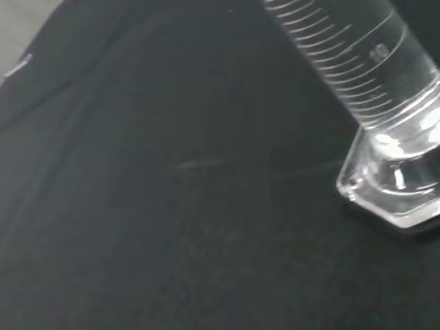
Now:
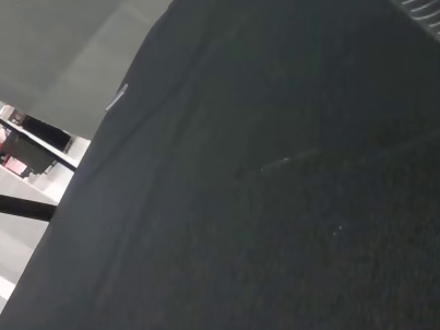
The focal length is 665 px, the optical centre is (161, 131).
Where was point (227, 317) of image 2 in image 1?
[121, 300]
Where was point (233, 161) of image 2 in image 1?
[138, 156]
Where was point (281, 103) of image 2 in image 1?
[189, 110]
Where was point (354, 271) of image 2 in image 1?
[240, 275]
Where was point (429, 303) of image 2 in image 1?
[300, 310]
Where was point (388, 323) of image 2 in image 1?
[264, 323]
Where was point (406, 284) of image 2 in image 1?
[283, 292]
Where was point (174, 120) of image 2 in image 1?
[80, 104]
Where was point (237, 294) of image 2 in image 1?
[132, 281]
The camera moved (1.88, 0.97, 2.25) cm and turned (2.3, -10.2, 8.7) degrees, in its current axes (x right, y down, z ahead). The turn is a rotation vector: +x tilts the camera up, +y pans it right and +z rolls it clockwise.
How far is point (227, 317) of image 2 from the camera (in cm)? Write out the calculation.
Same point in image 1: (121, 300)
Lens distortion: small
Corrected for the turn = (121, 300) rotated by (-2.3, 10.2, -8.7) degrees = (268, 325)
Shift in x = 268 - 227 = 41 px
Pixels from centre = 268 - 161 = 107 px
Depth = (focal length × move right - pixels from centre × move ahead) / shift = (665 × 1.88 - 107 × 2.25) / 41 = (1250.2 - 240.75) / 41 = 1009.45 / 41 = 24.6 cm
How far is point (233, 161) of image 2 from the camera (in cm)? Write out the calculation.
Same point in image 1: (138, 156)
Lens distortion: small
Corrected for the turn = (138, 156) rotated by (-2.3, 10.2, -8.7) degrees = (263, 177)
Shift in x = 263 - 233 = 30 px
Pixels from centre = 263 - 161 = 102 px
Depth = (focal length × move right - pixels from centre × move ahead) / shift = (665 × 1.88 - 102 × 2.25) / 30 = (1250.2 - 229.5) / 30 = 1020.7 / 30 = 34.0 cm
